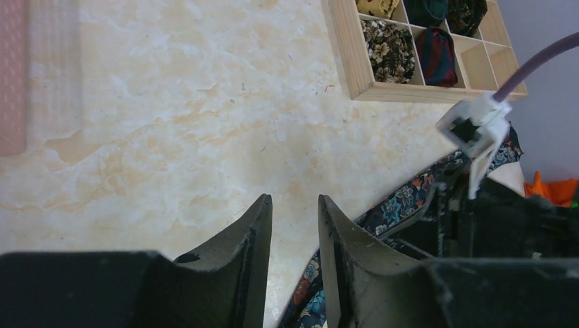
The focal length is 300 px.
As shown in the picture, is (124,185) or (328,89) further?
(328,89)

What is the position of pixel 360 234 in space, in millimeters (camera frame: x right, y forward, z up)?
(22, 98, -23)

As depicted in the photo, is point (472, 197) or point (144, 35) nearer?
point (472, 197)

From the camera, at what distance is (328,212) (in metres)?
0.122

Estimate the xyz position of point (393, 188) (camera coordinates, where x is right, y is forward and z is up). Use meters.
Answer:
(0.150, 0.444, -0.037)

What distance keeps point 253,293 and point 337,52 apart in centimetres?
42.9

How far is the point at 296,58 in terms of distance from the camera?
417 mm

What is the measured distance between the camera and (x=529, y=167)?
0.672m

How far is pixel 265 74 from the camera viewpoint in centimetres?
38.7

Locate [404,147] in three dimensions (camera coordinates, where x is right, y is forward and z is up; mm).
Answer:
(178, 476, 26)

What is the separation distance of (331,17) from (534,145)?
56.0 cm

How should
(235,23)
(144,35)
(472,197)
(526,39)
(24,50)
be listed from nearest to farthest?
(472,197)
(24,50)
(144,35)
(235,23)
(526,39)

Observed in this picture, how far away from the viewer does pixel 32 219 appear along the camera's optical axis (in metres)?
0.245

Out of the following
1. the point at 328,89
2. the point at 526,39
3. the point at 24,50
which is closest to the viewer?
the point at 24,50

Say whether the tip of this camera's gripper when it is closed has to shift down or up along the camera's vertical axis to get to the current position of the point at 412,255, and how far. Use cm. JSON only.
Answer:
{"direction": "down", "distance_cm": 7.2}

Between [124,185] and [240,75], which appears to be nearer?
[124,185]

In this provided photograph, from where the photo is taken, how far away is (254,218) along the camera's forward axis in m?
0.112

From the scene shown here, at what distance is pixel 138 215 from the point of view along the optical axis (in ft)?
0.925

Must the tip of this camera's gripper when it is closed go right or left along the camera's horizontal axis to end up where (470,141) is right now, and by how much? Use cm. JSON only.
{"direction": "right", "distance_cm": 13.8}

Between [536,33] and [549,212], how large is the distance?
2.090 feet

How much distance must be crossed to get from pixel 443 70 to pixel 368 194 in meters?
0.238

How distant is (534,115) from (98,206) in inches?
32.94

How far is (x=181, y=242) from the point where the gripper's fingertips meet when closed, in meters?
0.193

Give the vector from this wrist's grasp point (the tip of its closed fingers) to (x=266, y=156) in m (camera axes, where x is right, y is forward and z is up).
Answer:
(-0.034, 0.210, 0.028)

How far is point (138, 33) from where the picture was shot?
0.322 meters

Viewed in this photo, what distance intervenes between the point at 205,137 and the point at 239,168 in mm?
52

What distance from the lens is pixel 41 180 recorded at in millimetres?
254
